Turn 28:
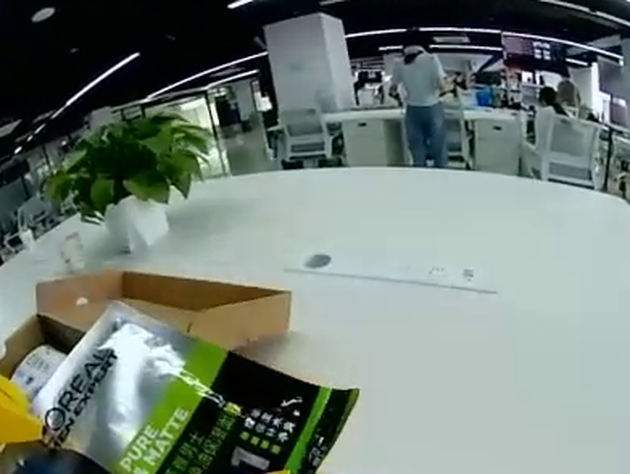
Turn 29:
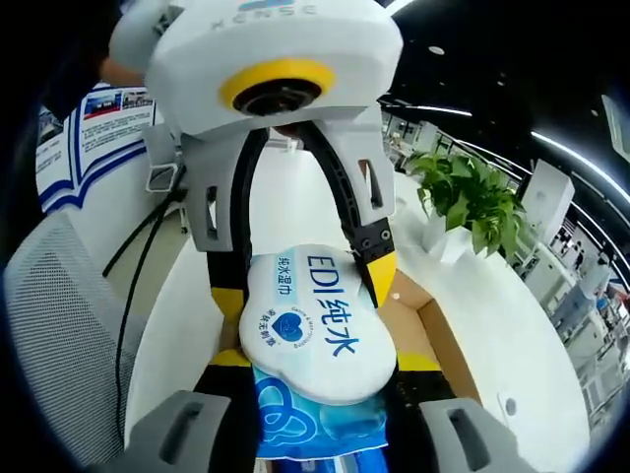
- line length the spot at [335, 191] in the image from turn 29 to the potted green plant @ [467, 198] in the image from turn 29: 44.4 cm
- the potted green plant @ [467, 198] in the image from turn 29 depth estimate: 38.8 cm
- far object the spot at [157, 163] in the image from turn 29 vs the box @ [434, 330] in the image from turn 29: The spot at [157, 163] in the image from turn 29
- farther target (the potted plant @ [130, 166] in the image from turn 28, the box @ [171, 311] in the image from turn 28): The potted plant
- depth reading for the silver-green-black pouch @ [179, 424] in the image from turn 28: 12.0 cm
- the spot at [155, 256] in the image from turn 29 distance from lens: 127.8 cm
